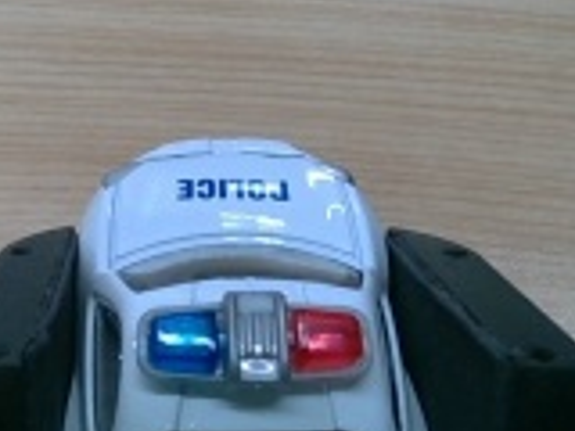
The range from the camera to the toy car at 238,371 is 7.6 centimeters.
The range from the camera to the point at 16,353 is 6.9 centimeters.
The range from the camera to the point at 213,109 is 16.7 centimeters.
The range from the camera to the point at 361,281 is 9.1 centimeters.
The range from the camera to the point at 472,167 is 16.1 centimeters.
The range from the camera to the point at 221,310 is 8.0 centimeters.
